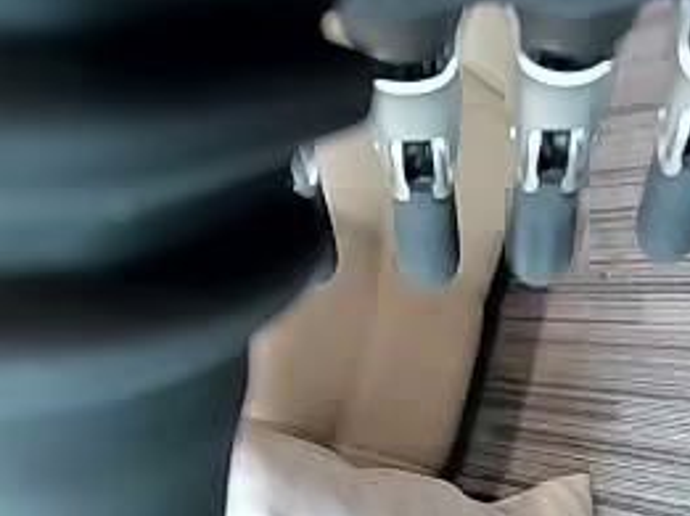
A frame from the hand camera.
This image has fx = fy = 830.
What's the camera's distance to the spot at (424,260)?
The camera is 7.1 inches from the spot at (424,260).
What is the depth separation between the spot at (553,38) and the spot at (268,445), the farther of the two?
Looks like 16.4 inches.
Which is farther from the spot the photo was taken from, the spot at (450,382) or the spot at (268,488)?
The spot at (450,382), by depth.
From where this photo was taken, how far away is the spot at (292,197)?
2.8 inches or so.
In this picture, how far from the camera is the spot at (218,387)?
It's roughly 2.5 inches from the lens.
